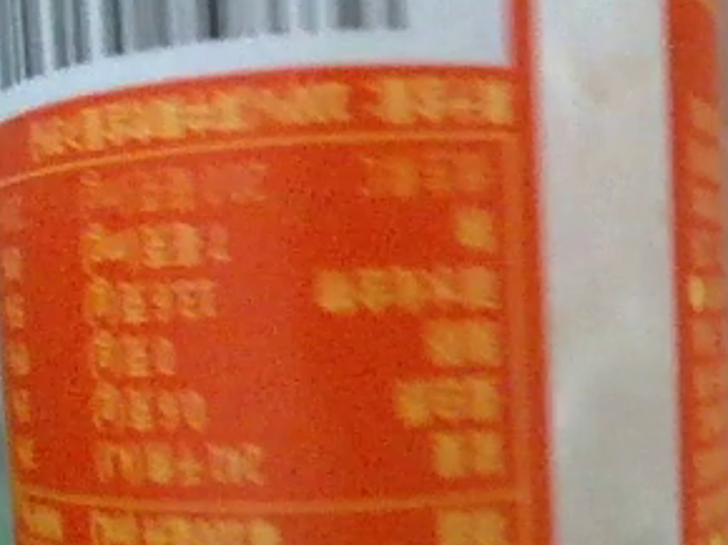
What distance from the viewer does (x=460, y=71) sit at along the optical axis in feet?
0.201

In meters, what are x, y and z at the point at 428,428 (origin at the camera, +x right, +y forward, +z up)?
(0.004, 0.060, -0.010)

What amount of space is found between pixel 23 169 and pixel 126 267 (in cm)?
1.1

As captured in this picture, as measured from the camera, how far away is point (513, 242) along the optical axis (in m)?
0.062

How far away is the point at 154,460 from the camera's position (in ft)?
0.202

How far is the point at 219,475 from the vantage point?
60 millimetres

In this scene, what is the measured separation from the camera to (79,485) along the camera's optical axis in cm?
6.5

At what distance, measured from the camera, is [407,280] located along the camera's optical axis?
0.060 metres

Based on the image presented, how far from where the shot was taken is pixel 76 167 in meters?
0.065

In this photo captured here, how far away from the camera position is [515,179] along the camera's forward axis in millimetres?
62

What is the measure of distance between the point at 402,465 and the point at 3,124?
0.036 m

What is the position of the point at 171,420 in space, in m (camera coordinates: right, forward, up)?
(-0.012, 0.061, -0.009)

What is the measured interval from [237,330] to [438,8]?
0.023 meters

